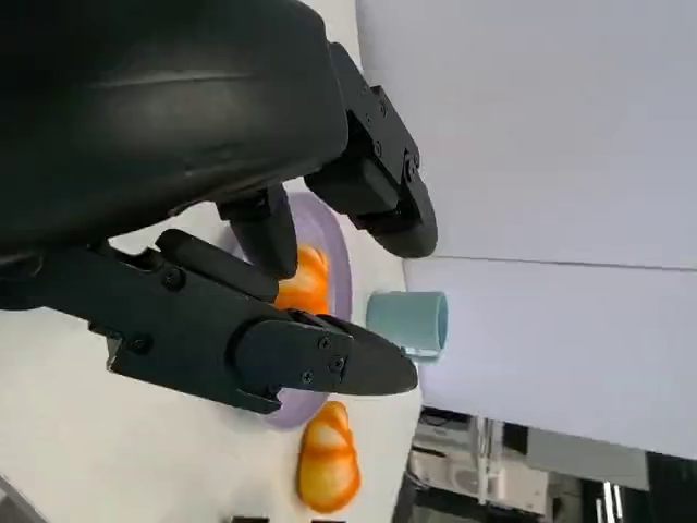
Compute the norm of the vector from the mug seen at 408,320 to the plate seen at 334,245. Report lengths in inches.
About 7 inches
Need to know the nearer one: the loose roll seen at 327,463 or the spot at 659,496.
The loose roll seen at 327,463
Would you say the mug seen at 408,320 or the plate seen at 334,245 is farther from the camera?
The mug
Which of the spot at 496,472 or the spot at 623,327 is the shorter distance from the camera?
The spot at 623,327
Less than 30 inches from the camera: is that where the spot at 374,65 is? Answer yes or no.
Yes
